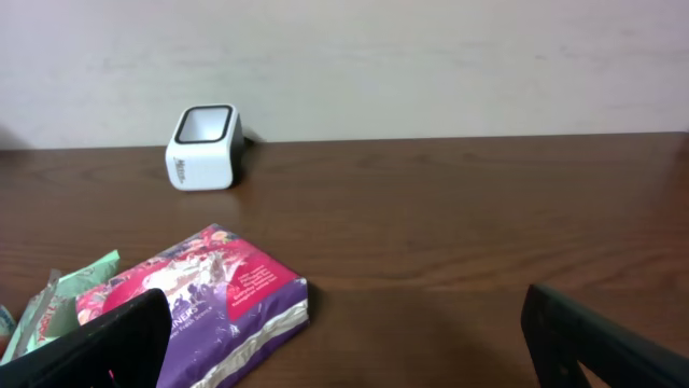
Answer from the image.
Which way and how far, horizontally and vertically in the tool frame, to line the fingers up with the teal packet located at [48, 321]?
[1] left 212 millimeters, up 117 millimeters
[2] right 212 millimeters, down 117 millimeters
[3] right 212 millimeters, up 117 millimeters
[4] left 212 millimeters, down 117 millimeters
[4] left 212 millimeters, down 117 millimeters
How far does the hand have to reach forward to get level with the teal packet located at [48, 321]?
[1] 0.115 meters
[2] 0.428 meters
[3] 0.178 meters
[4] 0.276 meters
[1] 0.115 meters
